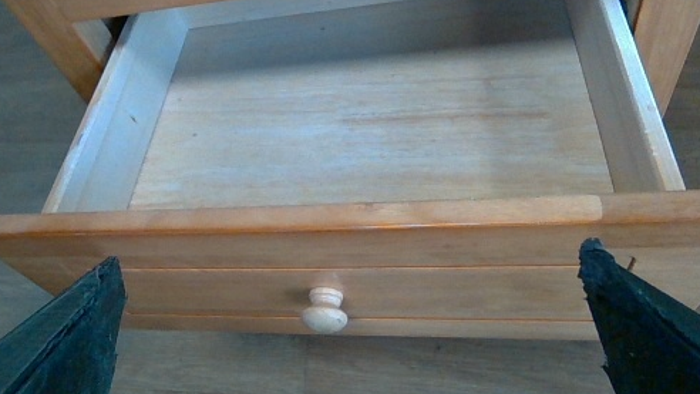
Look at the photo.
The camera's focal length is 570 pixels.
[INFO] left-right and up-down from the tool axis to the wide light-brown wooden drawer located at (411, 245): Right: 4 centimetres, down: 10 centimetres.
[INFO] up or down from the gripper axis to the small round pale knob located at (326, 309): Down.
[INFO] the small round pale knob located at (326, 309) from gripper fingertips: 21 centimetres.
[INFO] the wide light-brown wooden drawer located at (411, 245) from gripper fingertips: 17 centimetres.
